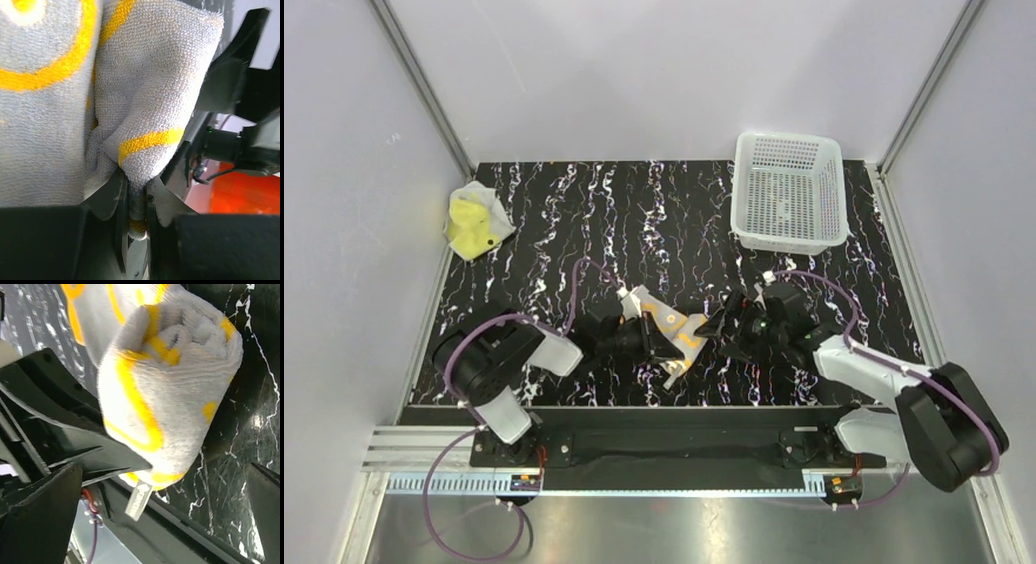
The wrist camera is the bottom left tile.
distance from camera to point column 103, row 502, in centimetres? Maybe 47.5 cm.
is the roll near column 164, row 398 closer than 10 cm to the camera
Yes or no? no
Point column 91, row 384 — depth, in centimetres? Depth: 35.5 cm.
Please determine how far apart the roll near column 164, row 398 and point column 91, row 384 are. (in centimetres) ~22.6 cm
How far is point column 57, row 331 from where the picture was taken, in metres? Depth: 0.382 m.
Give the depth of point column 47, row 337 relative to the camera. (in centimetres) 42.5 cm, roughly.
